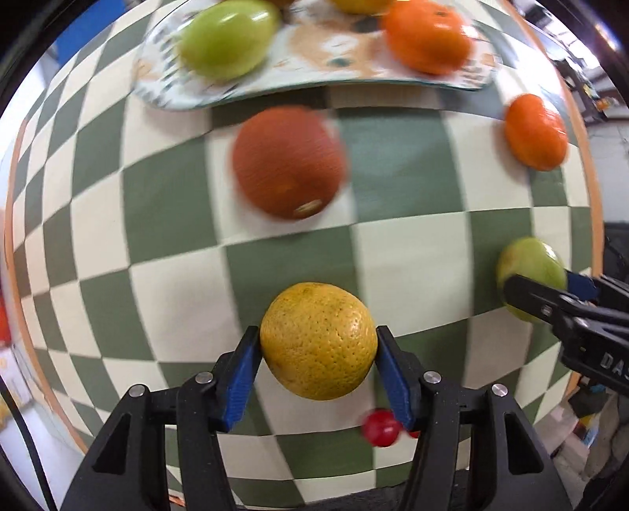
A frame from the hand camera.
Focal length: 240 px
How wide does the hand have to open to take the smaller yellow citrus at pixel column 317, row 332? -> Approximately 5.3 cm
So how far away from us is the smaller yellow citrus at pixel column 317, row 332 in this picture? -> Approximately 9.5 cm
